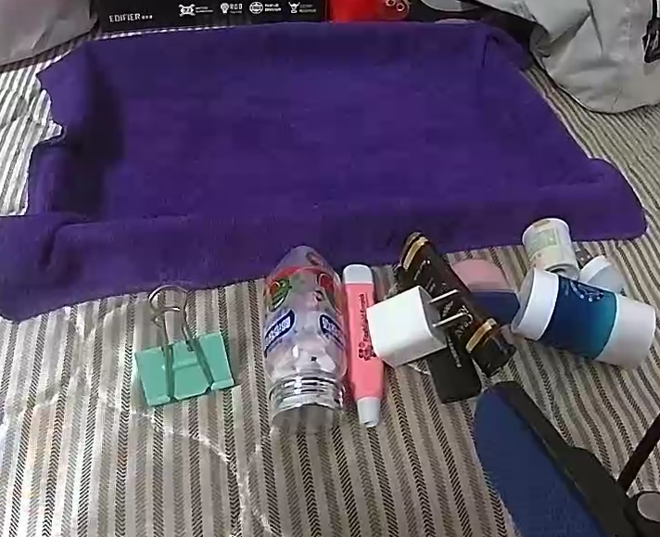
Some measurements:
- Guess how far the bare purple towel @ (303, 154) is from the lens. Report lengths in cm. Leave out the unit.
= 36.3
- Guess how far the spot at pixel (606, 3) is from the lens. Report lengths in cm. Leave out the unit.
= 37.3
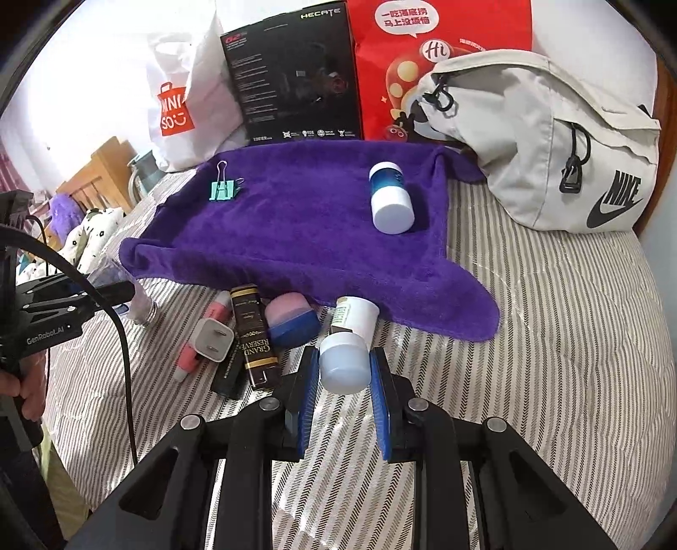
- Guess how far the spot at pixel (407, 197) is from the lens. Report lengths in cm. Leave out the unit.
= 20.9
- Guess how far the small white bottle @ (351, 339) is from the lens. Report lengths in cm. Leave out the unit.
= 11.3
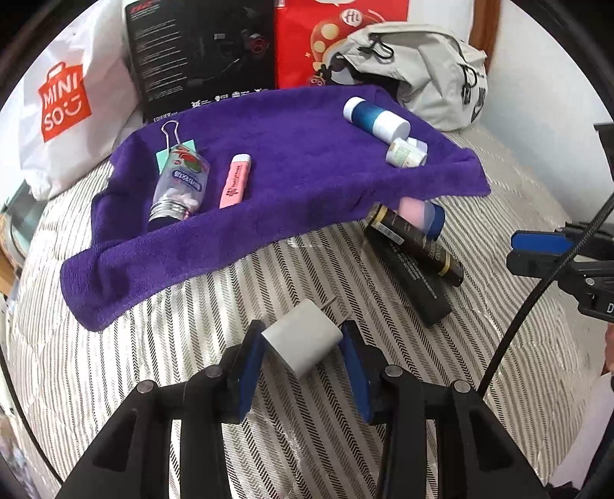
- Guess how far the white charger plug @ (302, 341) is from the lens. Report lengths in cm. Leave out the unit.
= 10.0
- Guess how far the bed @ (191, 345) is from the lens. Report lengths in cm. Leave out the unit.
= 11.9
